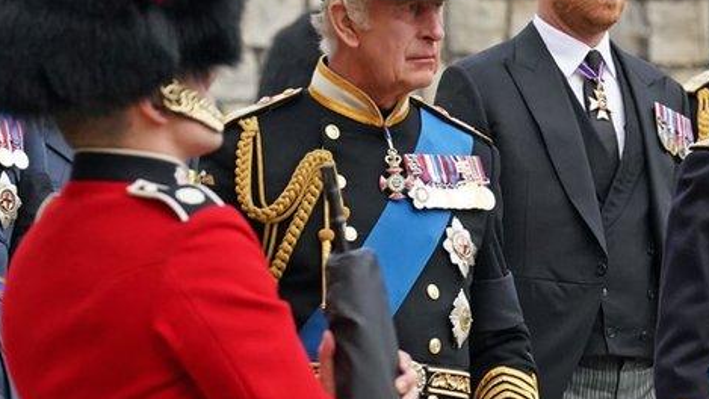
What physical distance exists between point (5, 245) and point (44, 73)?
3.53 meters

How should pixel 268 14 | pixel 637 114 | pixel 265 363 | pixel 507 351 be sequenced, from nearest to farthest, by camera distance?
pixel 265 363 → pixel 507 351 → pixel 637 114 → pixel 268 14

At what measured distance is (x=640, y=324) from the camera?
15034 mm

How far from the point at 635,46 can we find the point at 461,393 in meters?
14.1

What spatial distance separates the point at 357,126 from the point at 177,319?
3.85 metres

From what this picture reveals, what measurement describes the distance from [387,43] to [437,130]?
40cm

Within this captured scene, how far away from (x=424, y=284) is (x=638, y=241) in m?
2.59

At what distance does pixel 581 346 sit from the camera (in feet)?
48.6

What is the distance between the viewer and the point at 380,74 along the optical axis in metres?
12.8

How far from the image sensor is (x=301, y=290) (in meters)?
12.5

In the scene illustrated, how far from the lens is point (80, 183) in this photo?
9537 mm

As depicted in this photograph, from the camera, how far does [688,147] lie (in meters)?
14.5

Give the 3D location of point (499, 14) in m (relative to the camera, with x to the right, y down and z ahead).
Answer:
(0.60, -0.77, 26.05)

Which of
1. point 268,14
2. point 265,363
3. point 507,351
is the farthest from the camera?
point 268,14

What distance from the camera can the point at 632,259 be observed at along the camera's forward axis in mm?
15160

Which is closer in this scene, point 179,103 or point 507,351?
point 179,103

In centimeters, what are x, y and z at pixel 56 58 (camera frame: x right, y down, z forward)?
(-45, -22, 953)

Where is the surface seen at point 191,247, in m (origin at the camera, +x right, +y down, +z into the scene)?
(-0.24, 0.07, 9.21)

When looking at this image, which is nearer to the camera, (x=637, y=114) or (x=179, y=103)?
(x=179, y=103)

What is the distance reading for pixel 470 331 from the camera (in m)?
13.0

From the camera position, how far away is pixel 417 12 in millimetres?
12924

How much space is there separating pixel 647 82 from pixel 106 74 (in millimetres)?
6371

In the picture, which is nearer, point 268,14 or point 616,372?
point 616,372
